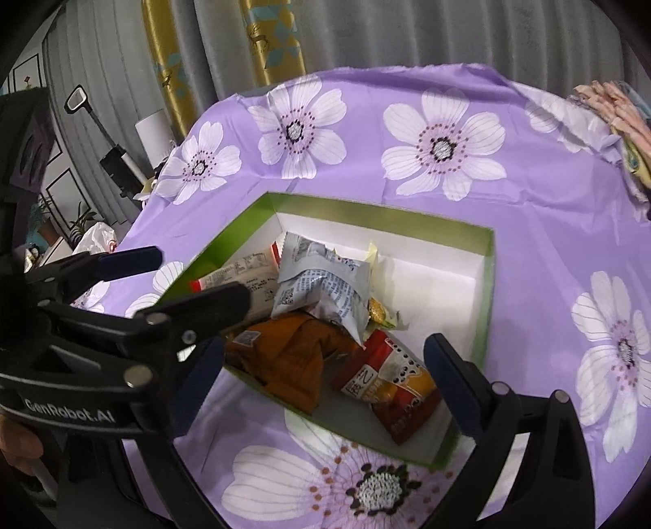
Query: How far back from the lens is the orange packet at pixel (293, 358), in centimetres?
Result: 14.6 centimetres.
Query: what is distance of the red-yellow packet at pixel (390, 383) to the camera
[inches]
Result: 6.7 inches.
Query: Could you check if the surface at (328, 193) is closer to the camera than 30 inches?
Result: Yes.
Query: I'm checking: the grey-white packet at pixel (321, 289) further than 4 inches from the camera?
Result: Yes.
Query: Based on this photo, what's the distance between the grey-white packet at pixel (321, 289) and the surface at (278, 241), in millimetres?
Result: 191 millimetres.
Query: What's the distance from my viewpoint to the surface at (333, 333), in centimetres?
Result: 17.2 centimetres.
